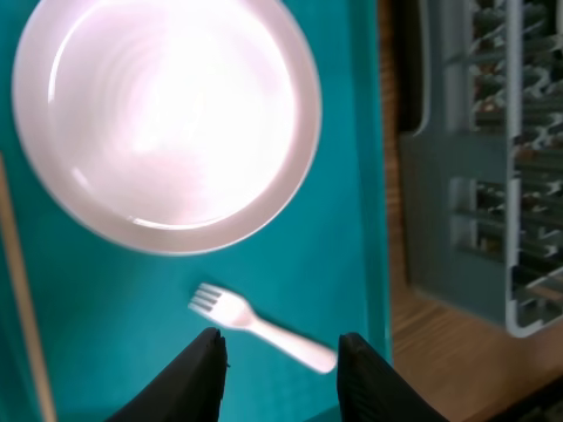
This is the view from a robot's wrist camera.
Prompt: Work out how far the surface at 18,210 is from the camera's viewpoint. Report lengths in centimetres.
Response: 23.0 cm.

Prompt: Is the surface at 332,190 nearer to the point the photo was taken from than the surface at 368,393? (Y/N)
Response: N.

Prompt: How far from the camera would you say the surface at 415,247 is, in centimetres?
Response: 35.7 cm.

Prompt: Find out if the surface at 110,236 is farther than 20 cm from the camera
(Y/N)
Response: Y.

